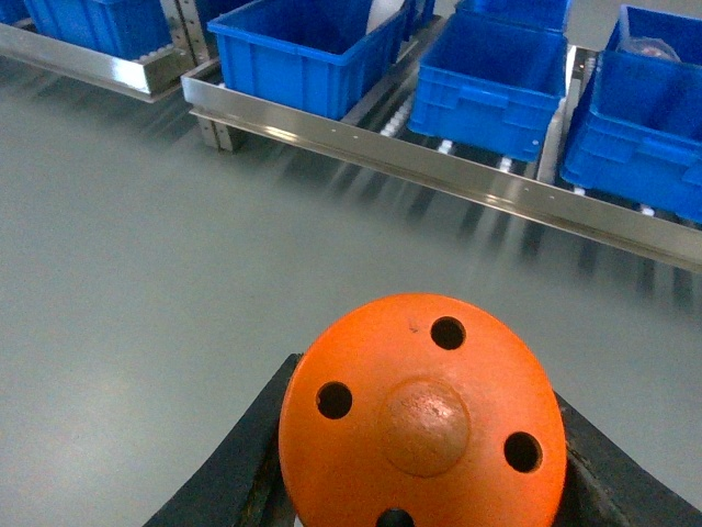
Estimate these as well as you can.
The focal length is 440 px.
Query: I'm trying to figure out if the shelf rail at (439,165) or the orange cap at (422,412) is closer to the camera. Which?
Result: Looks like the orange cap.
Query: Determine whether point (230,495) or point (575,208) is closer to the camera.
Result: Point (230,495) is nearer the lens.
Query: distance from camera to point (363,424)?
Result: Looks like 0.069 m.
Query: In this photo, does point (650,287) lie less than 0.6 m from the point the shot was taken from?
Result: no
Query: Can you tell how far point (575,65) is from the camera?
Result: Close to 1.545 m.
Query: Is the distance from the camera to point (643,296) smaller than the distance from the camera to point (570,461)?
Result: no
Query: If you stretched a string from the shelf rail at (439,165) straight to the orange cap at (422,412), how long would it be?
Result: ~0.999 m
